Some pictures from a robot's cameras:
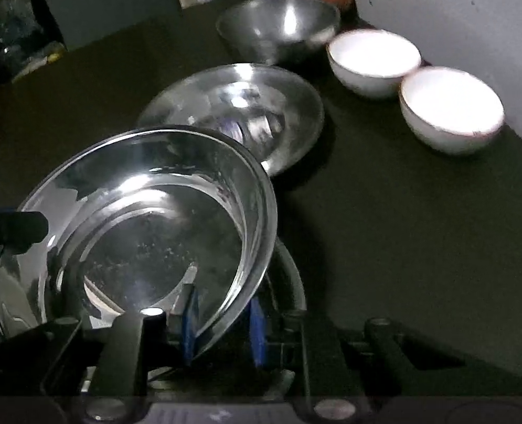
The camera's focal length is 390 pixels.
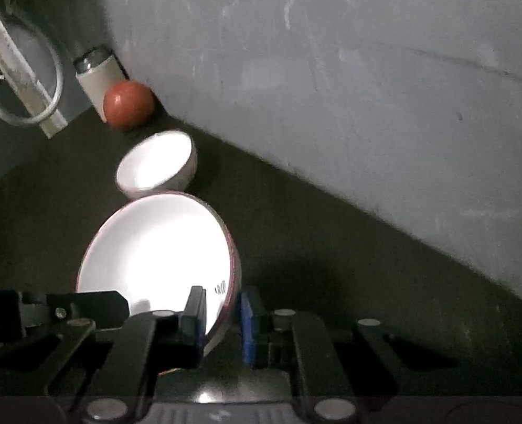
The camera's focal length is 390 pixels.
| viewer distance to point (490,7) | 125 millimeters |
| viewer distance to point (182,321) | 107 millimeters |
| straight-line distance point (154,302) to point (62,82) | 735 millimeters |
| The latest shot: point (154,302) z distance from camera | 182 millimeters |
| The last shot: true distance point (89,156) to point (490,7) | 514 millimeters |
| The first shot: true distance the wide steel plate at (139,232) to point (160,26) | 435 millimeters |
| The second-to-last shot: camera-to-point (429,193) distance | 268 millimeters |
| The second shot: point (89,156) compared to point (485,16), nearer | Point (485,16) |
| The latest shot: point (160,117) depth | 518 millimeters |
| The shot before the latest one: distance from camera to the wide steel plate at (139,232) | 205 millimeters |
